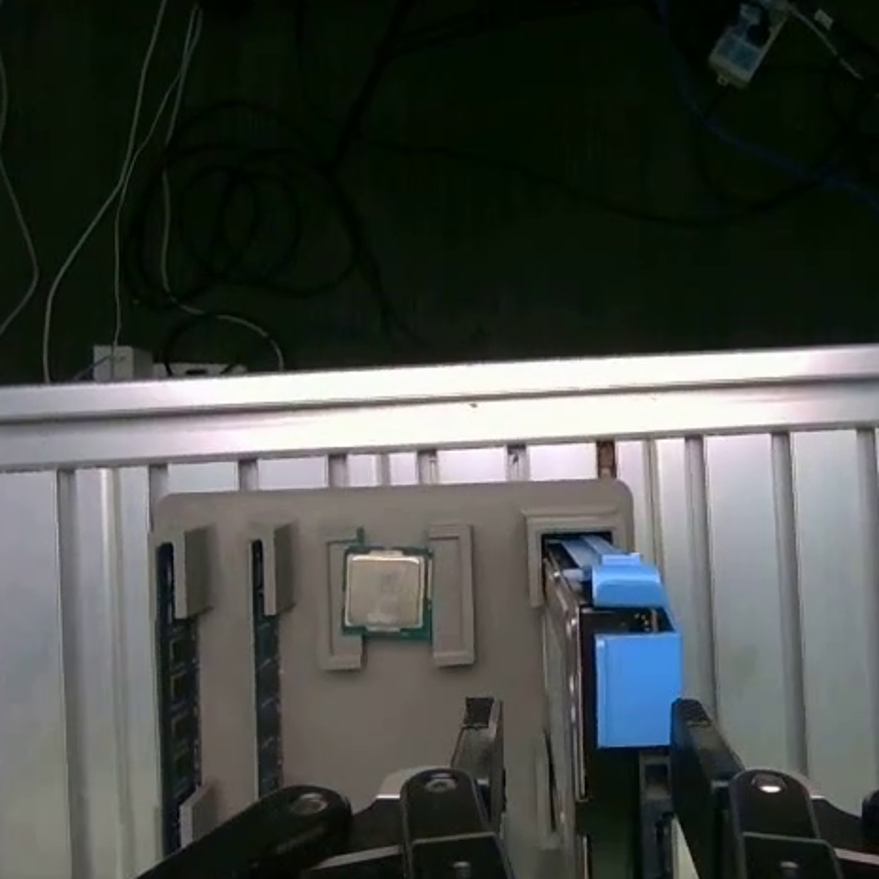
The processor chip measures 34 mm across.
